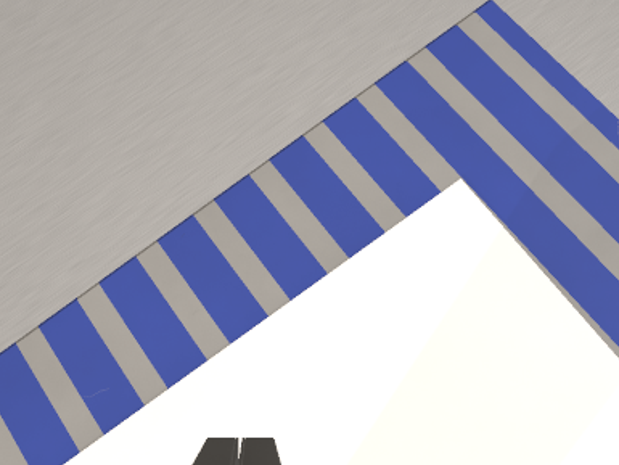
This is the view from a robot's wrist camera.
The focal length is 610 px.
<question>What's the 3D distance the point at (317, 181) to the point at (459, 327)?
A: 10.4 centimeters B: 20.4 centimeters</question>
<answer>A</answer>
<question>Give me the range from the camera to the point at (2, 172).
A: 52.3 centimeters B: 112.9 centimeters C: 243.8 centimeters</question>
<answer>B</answer>
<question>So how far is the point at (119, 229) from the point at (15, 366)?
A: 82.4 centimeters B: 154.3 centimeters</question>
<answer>A</answer>
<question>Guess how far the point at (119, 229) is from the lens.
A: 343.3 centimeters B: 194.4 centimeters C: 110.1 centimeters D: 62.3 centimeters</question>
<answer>C</answer>
